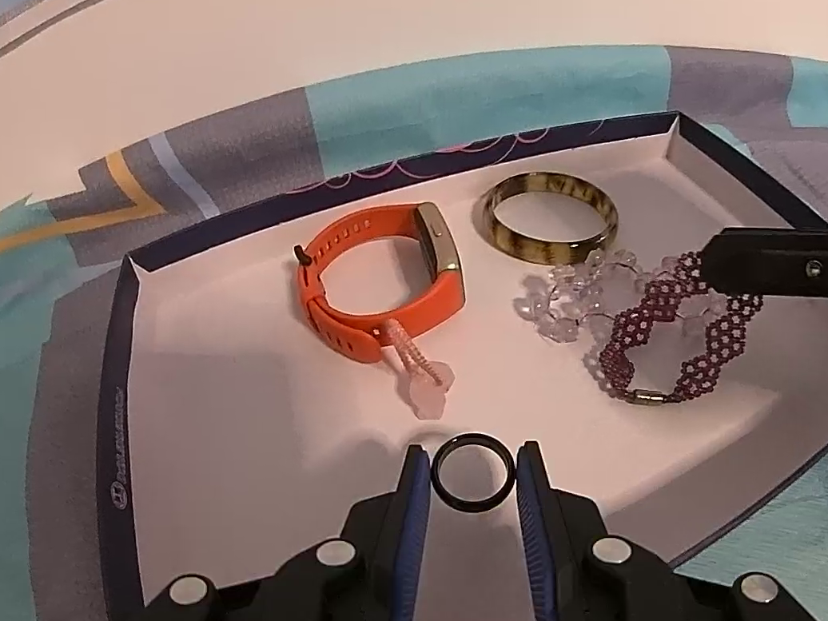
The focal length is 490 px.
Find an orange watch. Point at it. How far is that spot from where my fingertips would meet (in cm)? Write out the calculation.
Where the fingertips would meet: pixel (468, 462), depth ≈ 13.1 cm
Orange watch: pixel (356, 336), depth ≈ 15.7 cm
Ahead = object depth − fingertip depth = 15.7 − 13.1 = 2.6 cm
Right of the fingertips ≈ -3.7 cm
Down from the fingertips ≈ -3.4 cm
Distance = √(ahead² + right² + down²) = √(2.6² + (-3.7)² + (-3.4)²) = 5.7 cm
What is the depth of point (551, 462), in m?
0.146
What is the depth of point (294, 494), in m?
0.138
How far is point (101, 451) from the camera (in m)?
0.115
